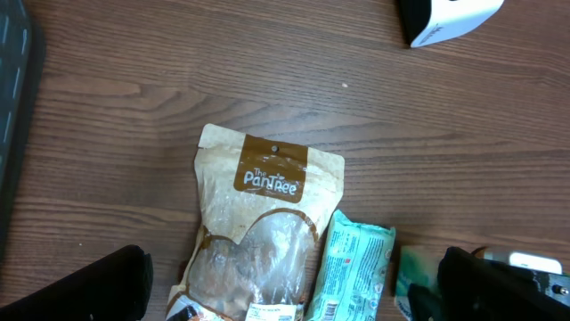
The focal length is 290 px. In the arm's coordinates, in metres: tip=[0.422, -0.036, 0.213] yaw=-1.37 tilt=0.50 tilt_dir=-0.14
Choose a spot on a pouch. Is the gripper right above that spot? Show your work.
Pouch: pixel (267, 223)
Going straight down, the gripper lands at: (249, 198)
Error right in the picture ≈ 0.018 m
Error up in the picture ≈ -0.025 m
Picture right, in the arm's axes = (cos(yaw), sin(yaw)) = (cos(-1.37), sin(-1.37)) = (0.199, -0.980)
Picture up, in the arm's axes = (-sin(yaw), cos(yaw)) = (0.980, 0.199)
Move = error right * picture right + error up * picture up = 0.018 * (0.199, -0.980) + (-0.025) * (0.980, 0.199) = (-0.021, -0.023) m
Target = tip + move = (0.422, -0.036) + (-0.021, -0.023) = (0.401, -0.059) m
Length of the move = sqrt((-0.021)^2 + (-0.023)^2) = 0.031 m
Lined up (within 0.02 m)? 0.031 >= 0.02, so no
